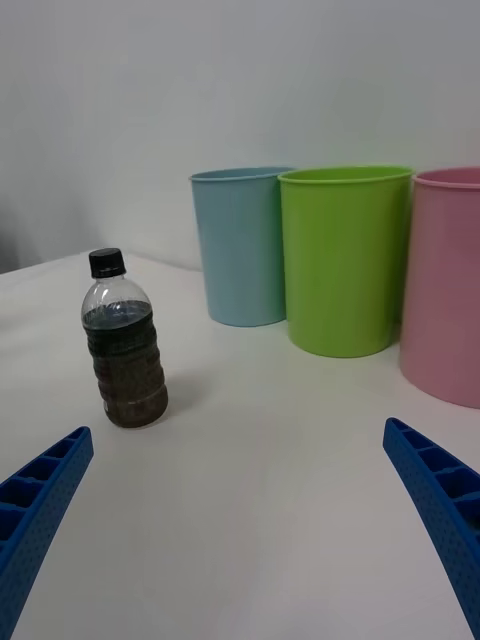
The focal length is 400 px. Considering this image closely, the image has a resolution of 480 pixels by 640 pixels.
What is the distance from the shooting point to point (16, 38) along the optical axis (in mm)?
1066

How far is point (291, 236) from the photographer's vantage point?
48.6 centimetres

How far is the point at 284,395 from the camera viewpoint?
0.45 metres

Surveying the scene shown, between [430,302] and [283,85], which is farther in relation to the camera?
[283,85]

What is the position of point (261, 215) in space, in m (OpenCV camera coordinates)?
(0.035, -0.146, 0.534)

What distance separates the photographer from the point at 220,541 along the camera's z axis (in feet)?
0.96

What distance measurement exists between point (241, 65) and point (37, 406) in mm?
588

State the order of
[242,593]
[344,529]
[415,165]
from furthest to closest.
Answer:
1. [415,165]
2. [344,529]
3. [242,593]

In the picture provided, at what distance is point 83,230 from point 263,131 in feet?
2.53

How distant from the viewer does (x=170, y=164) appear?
0.83 metres

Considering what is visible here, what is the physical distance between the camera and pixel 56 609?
0.839 feet

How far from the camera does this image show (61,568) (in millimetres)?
280

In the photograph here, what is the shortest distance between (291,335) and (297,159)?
283 millimetres

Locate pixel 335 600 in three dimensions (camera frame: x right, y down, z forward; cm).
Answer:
(6.4, 17.8, 24.8)

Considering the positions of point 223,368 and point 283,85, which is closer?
point 223,368

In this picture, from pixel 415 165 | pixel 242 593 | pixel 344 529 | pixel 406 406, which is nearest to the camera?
pixel 242 593

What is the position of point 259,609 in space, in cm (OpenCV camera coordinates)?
(1.5, 18.2, 24.7)

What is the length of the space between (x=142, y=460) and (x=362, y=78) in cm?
53.4

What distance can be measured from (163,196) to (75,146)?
385 mm

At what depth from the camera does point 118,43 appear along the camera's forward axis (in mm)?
795

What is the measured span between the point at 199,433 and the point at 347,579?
19.0 centimetres

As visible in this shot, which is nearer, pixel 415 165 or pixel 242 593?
pixel 242 593

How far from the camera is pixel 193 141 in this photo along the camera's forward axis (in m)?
0.76
